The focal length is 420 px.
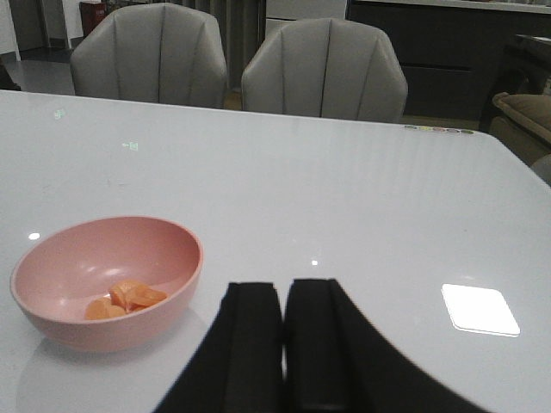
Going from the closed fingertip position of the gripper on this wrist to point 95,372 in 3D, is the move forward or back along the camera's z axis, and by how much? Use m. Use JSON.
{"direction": "forward", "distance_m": 0.182}

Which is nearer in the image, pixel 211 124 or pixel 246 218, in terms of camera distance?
pixel 246 218

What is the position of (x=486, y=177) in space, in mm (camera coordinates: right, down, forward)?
(332, -29, 664)

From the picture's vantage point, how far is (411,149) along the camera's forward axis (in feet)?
2.491

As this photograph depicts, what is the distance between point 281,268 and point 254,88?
0.875m

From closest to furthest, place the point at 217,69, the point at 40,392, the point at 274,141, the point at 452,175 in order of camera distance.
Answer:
the point at 40,392 → the point at 452,175 → the point at 274,141 → the point at 217,69

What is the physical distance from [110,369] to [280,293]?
0.150m

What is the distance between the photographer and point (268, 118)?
881 mm

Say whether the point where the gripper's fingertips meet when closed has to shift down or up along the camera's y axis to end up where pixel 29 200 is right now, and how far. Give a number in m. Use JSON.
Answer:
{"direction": "up", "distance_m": 0.028}

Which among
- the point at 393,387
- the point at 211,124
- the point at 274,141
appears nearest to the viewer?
the point at 393,387

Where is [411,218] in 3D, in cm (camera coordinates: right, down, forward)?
(17.3, 2.7, 53.1)

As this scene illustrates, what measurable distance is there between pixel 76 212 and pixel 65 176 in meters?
0.107

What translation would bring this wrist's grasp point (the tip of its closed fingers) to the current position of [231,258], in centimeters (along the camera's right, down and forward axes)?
(-4.5, 3.1, 31.2)

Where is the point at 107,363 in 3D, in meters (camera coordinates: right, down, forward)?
(-0.119, 0.119, 0.306)

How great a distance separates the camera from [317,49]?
4.137ft

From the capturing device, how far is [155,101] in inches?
54.39

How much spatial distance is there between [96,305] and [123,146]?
408 millimetres

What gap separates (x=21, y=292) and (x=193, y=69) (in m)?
1.104

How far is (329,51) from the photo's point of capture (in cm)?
126.4

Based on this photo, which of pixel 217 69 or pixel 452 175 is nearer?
pixel 452 175

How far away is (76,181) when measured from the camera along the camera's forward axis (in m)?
0.565

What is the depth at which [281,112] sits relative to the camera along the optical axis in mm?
1282

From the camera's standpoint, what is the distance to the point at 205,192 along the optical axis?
0.559 m

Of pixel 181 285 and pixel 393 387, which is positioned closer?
pixel 393 387

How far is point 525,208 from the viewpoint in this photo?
57.3 centimetres

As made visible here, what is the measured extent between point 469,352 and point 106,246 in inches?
12.31

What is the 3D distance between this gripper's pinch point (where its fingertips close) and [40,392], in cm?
24.8
